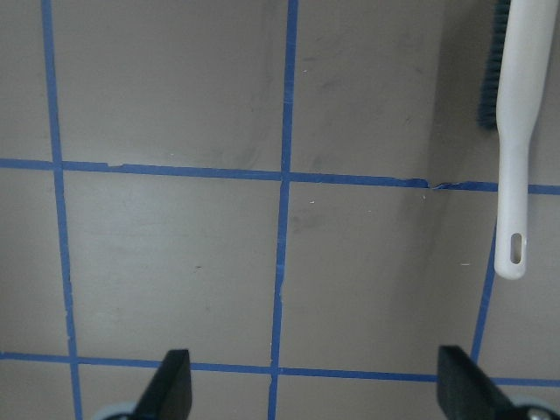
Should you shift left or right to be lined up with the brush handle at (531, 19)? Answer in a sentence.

In the photo, the brush handle at (531, 19) is found to the right of the gripper.

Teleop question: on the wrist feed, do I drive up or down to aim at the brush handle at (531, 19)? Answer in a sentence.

Aiming the end effector at the brush handle at (531, 19) requires, in the camera image, a move up.

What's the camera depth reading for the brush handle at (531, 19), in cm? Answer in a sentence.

The brush handle at (531, 19) sits 34.4 cm from the camera.

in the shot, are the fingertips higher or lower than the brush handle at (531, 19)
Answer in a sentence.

The fingertips are lower in the shot.

